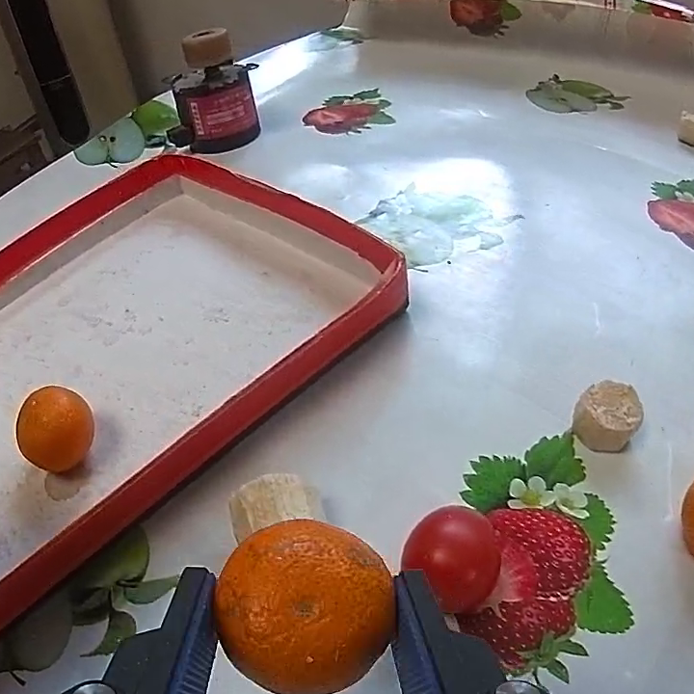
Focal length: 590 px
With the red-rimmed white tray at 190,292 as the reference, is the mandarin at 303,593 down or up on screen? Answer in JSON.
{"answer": "down"}
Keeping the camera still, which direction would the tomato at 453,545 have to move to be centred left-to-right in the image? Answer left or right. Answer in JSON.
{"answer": "left"}
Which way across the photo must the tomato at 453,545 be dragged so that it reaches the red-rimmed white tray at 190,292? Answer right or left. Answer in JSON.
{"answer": "left"}
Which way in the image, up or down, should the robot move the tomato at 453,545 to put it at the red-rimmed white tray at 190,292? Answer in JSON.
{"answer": "up"}
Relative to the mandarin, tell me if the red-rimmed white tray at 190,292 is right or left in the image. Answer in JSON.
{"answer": "left"}
